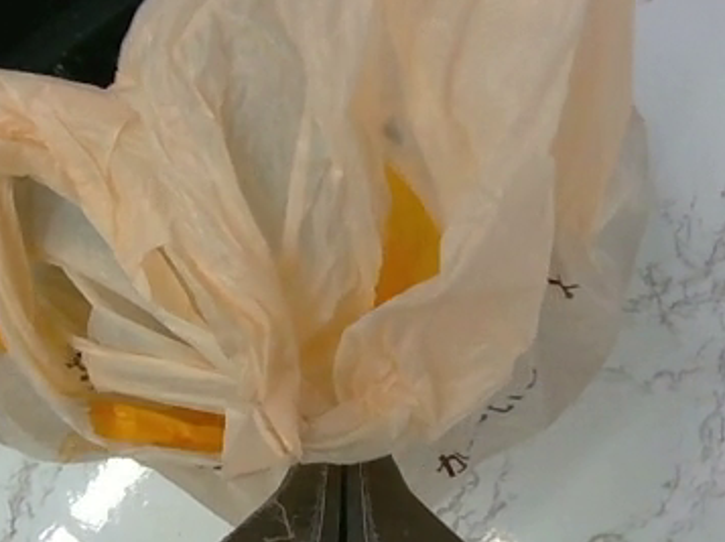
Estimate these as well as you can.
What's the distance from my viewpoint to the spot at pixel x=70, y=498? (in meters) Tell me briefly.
0.374 m from the camera.

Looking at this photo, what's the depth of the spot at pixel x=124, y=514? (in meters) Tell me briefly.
0.370 m or so.

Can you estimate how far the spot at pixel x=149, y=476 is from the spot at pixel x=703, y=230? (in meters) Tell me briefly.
About 0.286 m.

